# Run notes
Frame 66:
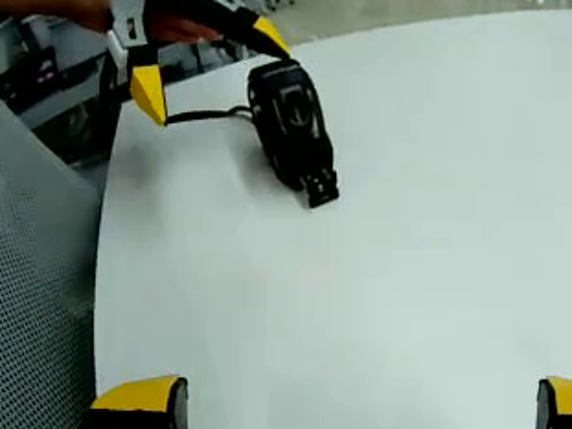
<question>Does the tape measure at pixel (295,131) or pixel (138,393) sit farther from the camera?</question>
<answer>tape measure at pixel (295,131)</answer>
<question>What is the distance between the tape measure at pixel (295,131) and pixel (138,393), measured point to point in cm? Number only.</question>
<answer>21.9</answer>
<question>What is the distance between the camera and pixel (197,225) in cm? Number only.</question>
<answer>29.7</answer>
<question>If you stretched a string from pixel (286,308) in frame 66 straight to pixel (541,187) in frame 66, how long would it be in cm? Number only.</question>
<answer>19.7</answer>
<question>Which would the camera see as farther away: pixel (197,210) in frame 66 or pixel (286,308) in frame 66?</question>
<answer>pixel (197,210) in frame 66</answer>
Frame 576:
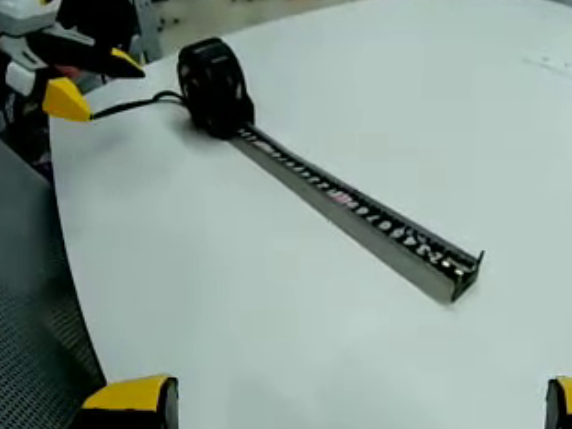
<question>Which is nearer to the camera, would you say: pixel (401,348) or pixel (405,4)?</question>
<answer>pixel (401,348)</answer>
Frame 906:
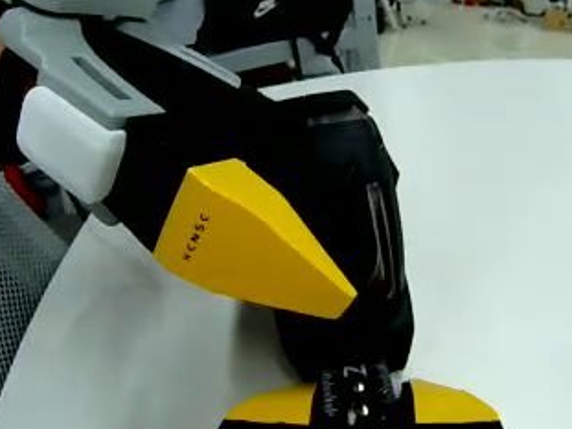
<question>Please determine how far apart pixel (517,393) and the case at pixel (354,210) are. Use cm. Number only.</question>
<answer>9.6</answer>
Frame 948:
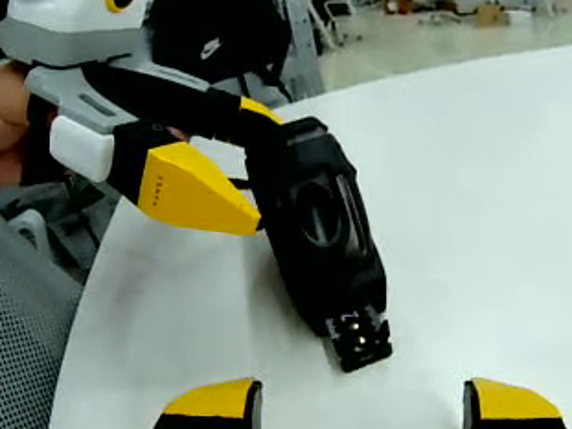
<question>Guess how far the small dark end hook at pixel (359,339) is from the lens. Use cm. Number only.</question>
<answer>16.8</answer>
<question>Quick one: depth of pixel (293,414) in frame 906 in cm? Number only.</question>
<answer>9.3</answer>
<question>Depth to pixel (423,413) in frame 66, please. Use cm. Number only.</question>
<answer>15.1</answer>
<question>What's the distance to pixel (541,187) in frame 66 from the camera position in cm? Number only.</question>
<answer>23.6</answer>
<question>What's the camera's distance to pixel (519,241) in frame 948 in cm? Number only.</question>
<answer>19.6</answer>
